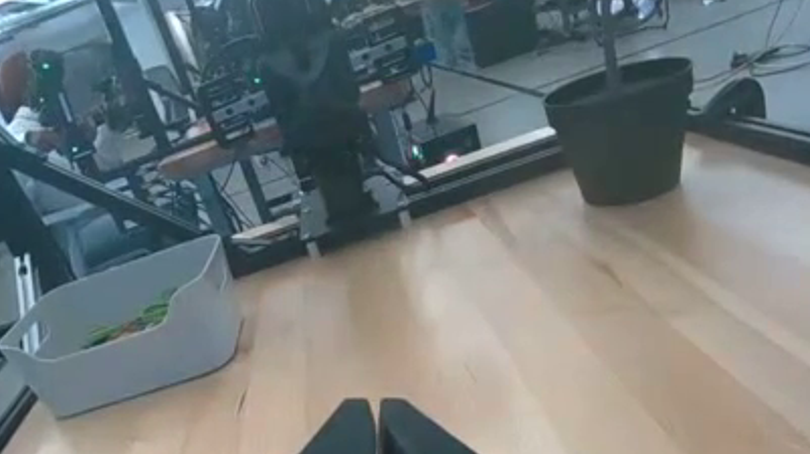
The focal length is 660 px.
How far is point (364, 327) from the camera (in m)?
0.541
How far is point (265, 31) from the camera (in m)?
0.560
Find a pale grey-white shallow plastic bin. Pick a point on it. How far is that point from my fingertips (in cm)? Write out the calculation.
Where the fingertips would meet: at (377, 440), depth: about 10.9 cm
Pale grey-white shallow plastic bin: at (79, 378), depth: about 55.6 cm
Ahead = object depth - fingertip depth = 55.6 - 10.9 = 44.7 cm
Right of the fingertips: about -20.7 cm
Down from the fingertips: about 2.4 cm
Total distance = sqrt(ahead^2 + right^2 + down^2) = sqrt(44.7^2 + (-20.7)^2 + 2.4^2) = 49.3 cm
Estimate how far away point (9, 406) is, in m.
0.646
